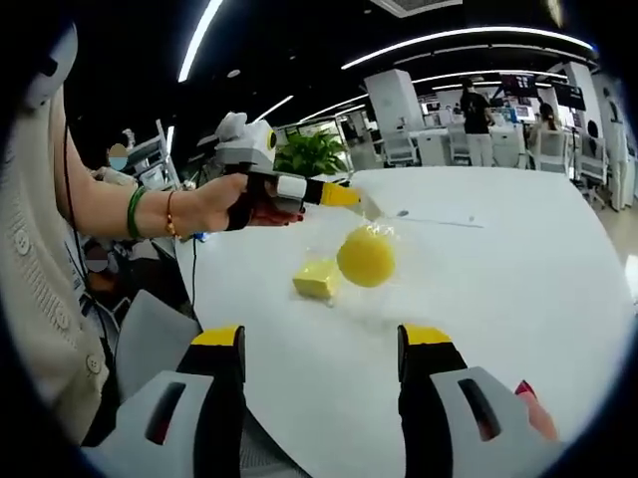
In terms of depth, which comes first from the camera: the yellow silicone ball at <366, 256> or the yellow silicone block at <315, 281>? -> The yellow silicone ball is closer.
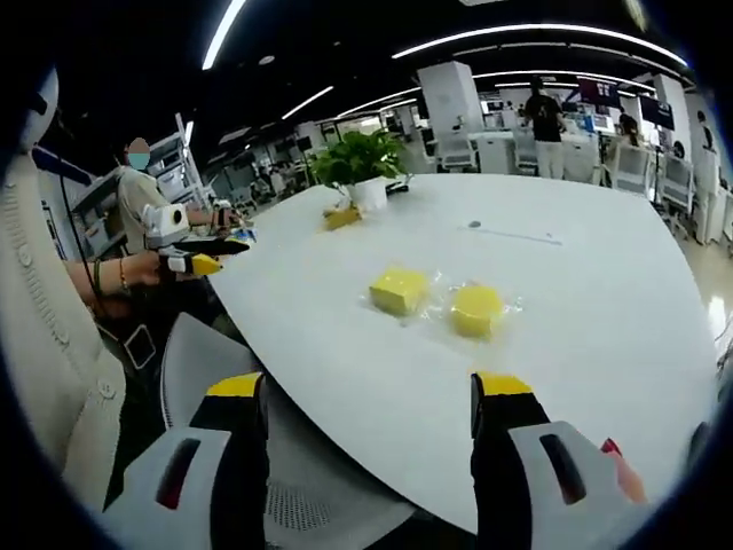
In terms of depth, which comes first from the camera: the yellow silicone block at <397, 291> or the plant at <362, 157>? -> The yellow silicone block is closer.
